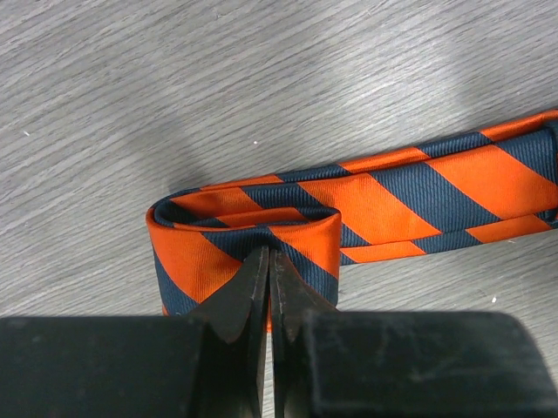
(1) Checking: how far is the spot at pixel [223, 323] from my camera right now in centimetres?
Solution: 7.6 centimetres
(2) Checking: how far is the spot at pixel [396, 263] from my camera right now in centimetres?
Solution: 18.6 centimetres
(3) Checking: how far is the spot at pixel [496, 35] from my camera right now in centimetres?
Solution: 15.1 centimetres
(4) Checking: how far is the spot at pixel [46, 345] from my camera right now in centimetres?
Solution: 3.2 centimetres
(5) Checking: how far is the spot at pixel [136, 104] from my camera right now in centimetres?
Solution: 15.5 centimetres
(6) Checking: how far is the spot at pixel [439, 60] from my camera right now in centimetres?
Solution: 15.4 centimetres
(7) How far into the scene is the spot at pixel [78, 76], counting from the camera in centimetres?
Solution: 15.0 centimetres
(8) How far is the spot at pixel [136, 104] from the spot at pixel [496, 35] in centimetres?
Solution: 14.9 centimetres
